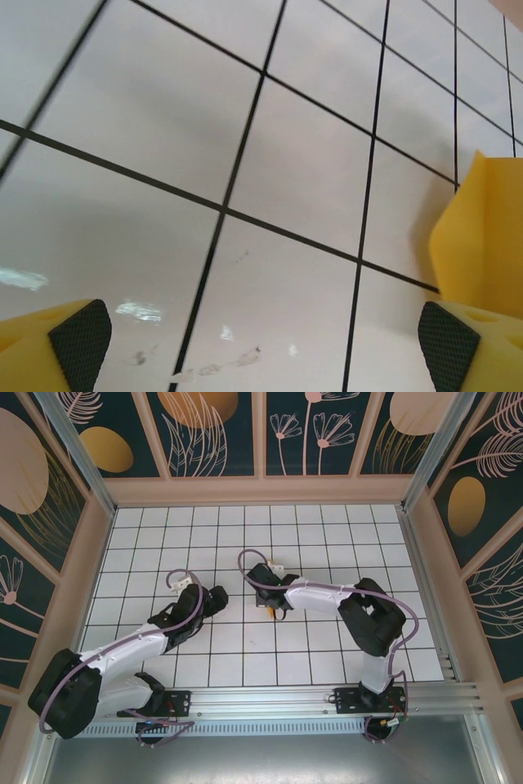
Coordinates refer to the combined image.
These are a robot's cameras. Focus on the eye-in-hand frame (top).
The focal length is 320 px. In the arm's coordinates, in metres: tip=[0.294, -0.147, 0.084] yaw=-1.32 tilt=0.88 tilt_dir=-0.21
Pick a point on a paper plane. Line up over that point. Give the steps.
Paper plane: at (482, 237)
Spot straight below the gripper: (189, 307)
Offset right in the picture: about 0.228 m
Offset up in the picture: about 0.050 m
Picture right, in the arm's axes = (cos(yaw), sin(yaw)) = (cos(-1.32), sin(-1.32)) = (0.248, -0.969)
Picture up, in the arm's axes = (-sin(yaw), cos(yaw)) = (0.969, 0.248)
Move = offset right * picture right + offset up * picture up = 0.228 * (0.248, -0.969) + 0.050 * (0.969, 0.248) = (0.105, -0.209) m
Goal = tip + move = (0.294, -0.147) + (0.105, -0.209) = (0.399, -0.356) m
Distance to move = sqrt(0.105^2 + (-0.209)^2) = 0.234 m
Lined up already (within 0.02 m)? 0.234 >= 0.02, so no
